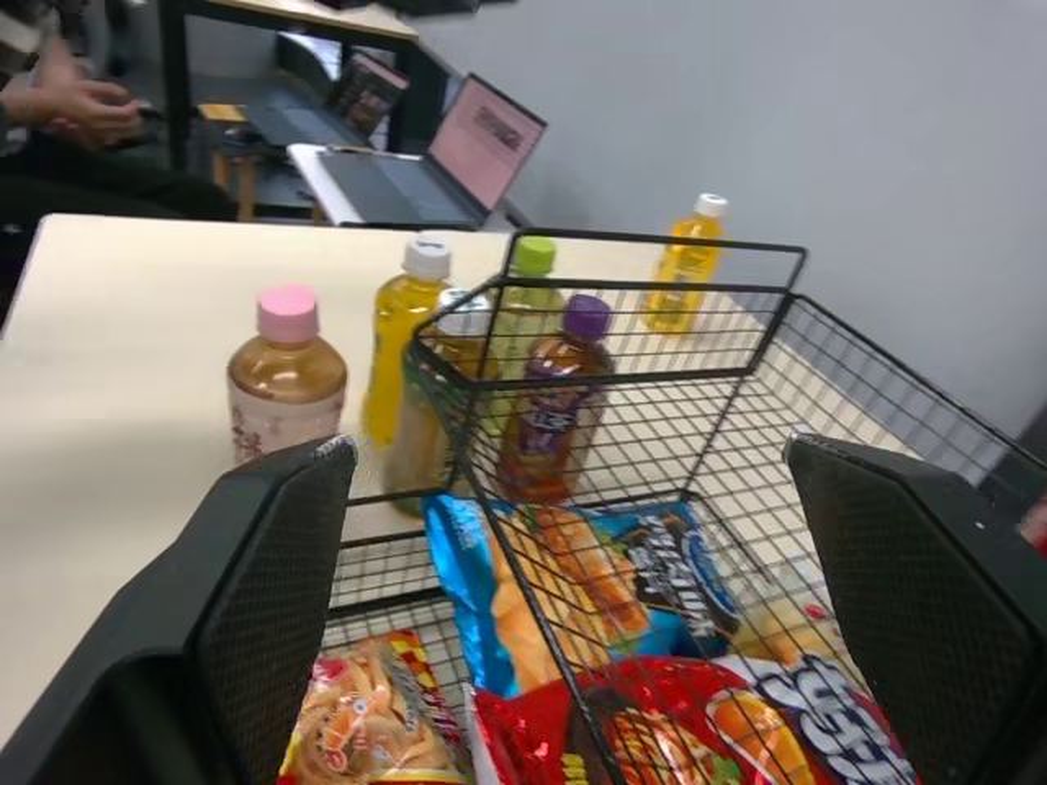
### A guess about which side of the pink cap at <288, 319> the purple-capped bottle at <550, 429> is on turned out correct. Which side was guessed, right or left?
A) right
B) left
A) right

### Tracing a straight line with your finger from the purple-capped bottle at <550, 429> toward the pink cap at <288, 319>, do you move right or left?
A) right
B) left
B) left

